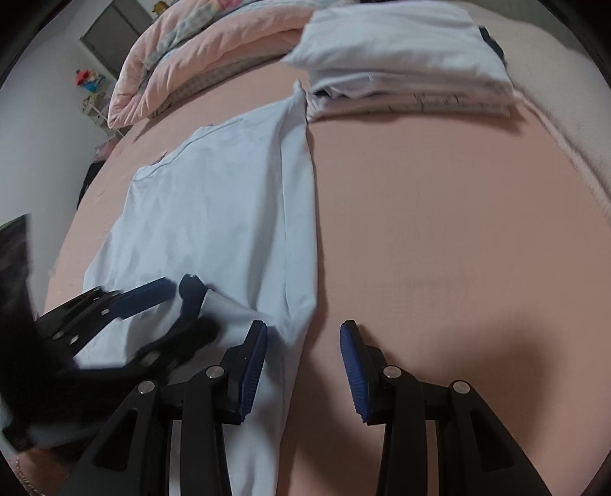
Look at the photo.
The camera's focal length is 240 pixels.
In three-dimensional space, how far apart are the spot at (229, 279) and the spot at (298, 392)? (Unit: meters)
0.088
what is distance between the spot at (408, 124) and the spot at (195, 380)
(Unit: meters)
0.243
depth check: the spot at (195, 380) vs the spot at (229, 279), which is farther
spot at (229, 279)
